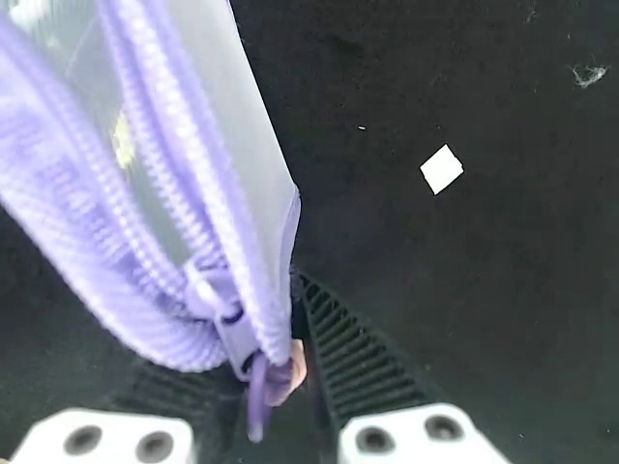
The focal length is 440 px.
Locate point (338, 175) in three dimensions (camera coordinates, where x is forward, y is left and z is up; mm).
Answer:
(273, -22, 32)

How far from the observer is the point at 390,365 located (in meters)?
0.091

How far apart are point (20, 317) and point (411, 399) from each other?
0.258 m

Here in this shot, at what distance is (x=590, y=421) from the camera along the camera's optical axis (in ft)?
1.053

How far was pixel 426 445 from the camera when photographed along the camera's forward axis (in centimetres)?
6.9

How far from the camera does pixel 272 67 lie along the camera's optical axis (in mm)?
255

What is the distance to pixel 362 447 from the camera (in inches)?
2.82

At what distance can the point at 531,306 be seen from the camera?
0.302 meters

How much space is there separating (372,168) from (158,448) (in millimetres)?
227

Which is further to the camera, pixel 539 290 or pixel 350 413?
pixel 539 290

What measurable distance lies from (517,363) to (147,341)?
0.294 meters

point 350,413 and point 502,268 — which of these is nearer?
point 350,413

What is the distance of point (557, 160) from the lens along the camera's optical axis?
0.940 feet

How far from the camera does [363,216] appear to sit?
0.279 metres

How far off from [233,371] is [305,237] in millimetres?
181

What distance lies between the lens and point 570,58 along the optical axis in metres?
0.276

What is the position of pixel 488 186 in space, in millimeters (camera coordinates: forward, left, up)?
(286, -120, 27)

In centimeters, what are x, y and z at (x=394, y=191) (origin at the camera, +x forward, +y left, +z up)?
(27.9, -5.7, 2.2)

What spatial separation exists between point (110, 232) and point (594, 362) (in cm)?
34.9

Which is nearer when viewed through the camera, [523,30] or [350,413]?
[350,413]

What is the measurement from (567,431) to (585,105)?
0.231m
